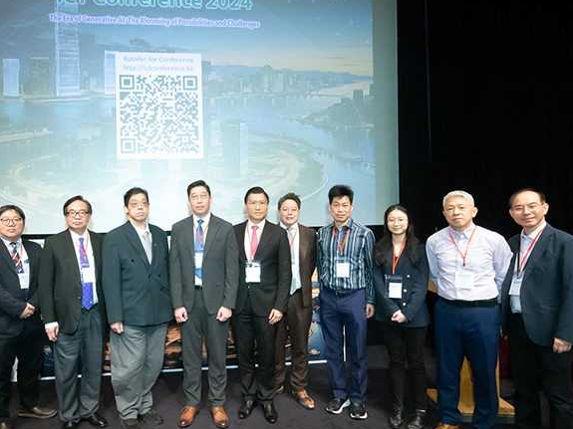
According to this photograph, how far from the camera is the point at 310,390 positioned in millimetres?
4143

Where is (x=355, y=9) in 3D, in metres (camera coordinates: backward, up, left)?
(-5.17, 2.19, -0.65)

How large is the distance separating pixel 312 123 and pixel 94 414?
3473 millimetres

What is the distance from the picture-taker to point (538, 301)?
3004mm

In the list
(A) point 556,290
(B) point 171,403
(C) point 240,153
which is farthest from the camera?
(C) point 240,153

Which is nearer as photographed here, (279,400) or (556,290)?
(556,290)

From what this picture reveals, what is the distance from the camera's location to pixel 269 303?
3402mm

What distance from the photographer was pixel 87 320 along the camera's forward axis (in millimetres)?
3054

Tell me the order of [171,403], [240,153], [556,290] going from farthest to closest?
[240,153]
[171,403]
[556,290]

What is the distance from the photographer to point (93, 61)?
418 centimetres

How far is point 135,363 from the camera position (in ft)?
10.5

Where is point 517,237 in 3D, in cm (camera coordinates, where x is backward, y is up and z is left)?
(-327, -15, -141)

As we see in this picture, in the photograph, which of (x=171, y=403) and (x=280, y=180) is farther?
(x=280, y=180)

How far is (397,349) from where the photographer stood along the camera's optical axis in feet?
11.3

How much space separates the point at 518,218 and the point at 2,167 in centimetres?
419

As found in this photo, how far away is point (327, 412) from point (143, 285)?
1756 millimetres

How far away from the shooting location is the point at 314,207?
5007 millimetres

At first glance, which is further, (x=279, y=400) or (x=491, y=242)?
(x=279, y=400)

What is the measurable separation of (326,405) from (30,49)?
416 cm

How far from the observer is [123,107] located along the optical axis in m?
4.28

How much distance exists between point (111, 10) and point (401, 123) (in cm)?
326

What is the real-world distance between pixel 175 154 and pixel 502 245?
2869mm

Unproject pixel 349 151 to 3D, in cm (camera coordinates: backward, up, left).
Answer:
(-516, 67, -59)
